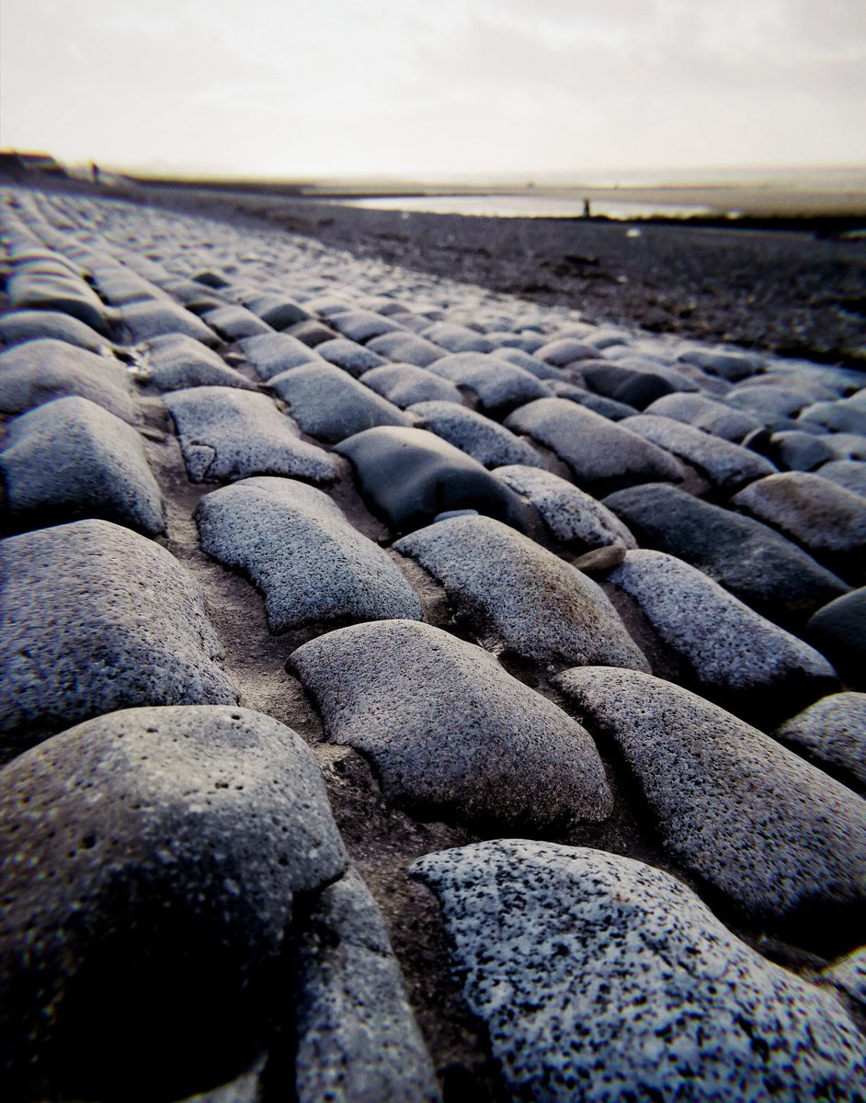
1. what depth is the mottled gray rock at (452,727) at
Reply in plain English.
Estimated at 0.466 m.
